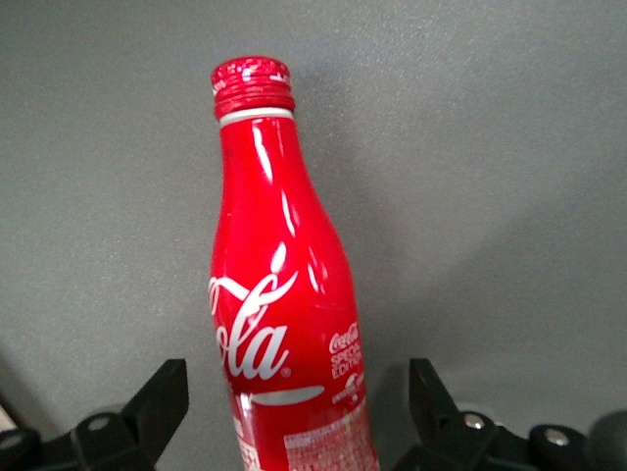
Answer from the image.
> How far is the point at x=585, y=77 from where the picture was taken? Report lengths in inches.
5.9 inches.
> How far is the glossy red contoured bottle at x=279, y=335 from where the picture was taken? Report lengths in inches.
4.5 inches.
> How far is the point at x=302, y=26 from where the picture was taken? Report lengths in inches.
6.2 inches.
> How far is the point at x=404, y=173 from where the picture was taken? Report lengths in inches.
6.2 inches.
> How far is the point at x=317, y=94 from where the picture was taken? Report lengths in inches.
6.3 inches.
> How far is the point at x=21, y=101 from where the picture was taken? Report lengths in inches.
6.7 inches.
